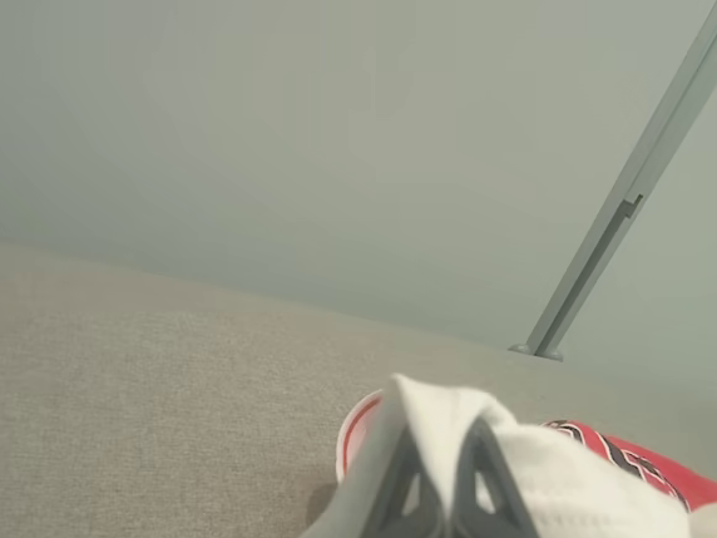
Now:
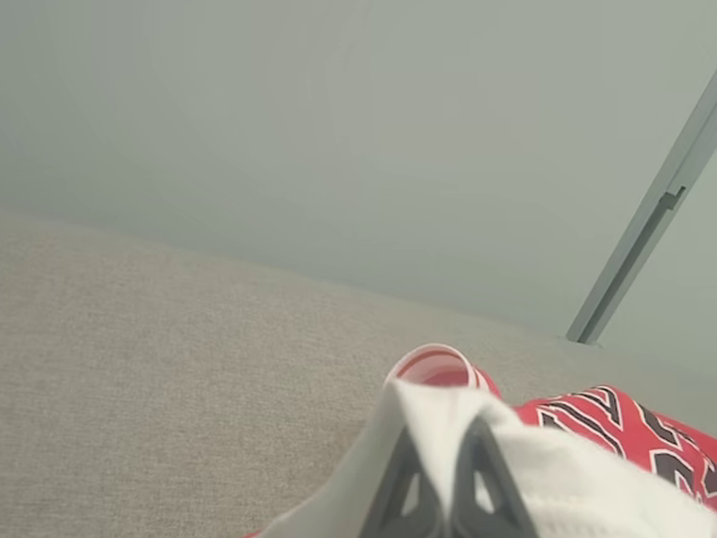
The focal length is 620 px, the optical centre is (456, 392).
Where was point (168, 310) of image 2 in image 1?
[103, 346]
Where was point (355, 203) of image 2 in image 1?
[308, 213]
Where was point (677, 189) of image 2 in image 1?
[635, 198]
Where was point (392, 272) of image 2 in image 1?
[348, 283]
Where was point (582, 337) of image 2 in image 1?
[540, 349]
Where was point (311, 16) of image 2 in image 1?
[259, 20]
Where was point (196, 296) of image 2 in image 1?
[134, 328]
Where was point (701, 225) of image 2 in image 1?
[658, 233]
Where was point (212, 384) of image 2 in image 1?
[151, 432]
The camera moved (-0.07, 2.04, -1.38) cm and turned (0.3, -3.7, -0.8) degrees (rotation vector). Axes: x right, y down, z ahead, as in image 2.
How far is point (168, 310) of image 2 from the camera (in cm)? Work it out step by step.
Same point in image 1: (103, 346)
Lens distortion: small
Corrected for the turn = (103, 346) rotated by (-0.3, 3.7, 0.8) degrees = (155, 346)
Shift in y = 346 − 310 = 36 px
Pixels from centre = 346 − 392 = -46 px
Depth = (focal length × move down − pixels from centre × move ahead) / shift = (620 × 2.04 − (-46) × (-1.38)) / 36 = (1264.8 − 63.48) / 36 = 1201.32 / 36 = 33.4 cm
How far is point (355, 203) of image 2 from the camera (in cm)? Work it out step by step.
Same point in image 1: (308, 213)
Lens distortion: small
Corrected for the turn = (308, 213) rotated by (-0.3, 3.7, 0.8) degrees = (352, 217)
Shift in y = 217 − 203 = 14 px
Pixels from centre = 217 − 392 = -175 px
Depth = (focal length × move down − pixels from centre × move ahead) / shift = (620 × 2.04 − (-175) × (-1.38)) / 14 = (1264.8 − 241.5) / 14 = 1023.3 / 14 = 73.1 cm
